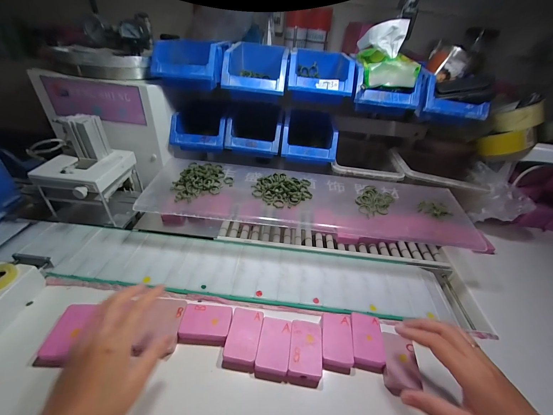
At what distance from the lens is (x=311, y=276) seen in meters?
0.447

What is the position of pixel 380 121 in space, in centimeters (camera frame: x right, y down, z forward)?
(27.4, -22.7, 65.0)

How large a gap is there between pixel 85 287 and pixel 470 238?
670 mm

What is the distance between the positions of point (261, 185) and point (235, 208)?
2.86 inches

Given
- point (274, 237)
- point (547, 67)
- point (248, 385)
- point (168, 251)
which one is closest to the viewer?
point (248, 385)

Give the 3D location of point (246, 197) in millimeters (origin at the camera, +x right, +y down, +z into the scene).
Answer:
(-56, -19, 464)

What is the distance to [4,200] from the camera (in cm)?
49.5

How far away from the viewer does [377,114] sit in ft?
2.113

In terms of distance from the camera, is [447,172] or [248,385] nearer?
[248,385]

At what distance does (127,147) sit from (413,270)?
0.655 m

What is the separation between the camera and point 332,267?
46.7 cm

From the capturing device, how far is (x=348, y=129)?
0.692m

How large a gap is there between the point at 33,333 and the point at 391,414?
515 millimetres

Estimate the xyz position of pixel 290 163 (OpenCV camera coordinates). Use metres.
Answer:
(0.045, -0.141, 0.782)

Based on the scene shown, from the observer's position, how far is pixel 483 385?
231mm

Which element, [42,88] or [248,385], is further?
[42,88]

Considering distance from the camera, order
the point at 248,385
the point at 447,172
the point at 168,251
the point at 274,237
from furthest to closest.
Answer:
the point at 447,172, the point at 274,237, the point at 168,251, the point at 248,385

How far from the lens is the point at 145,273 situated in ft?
1.389

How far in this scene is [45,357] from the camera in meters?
0.319

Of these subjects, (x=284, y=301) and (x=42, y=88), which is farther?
(x=42, y=88)

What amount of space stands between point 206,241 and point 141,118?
29.4cm

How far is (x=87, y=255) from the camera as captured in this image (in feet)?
1.451

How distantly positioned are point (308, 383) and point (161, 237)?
359 mm
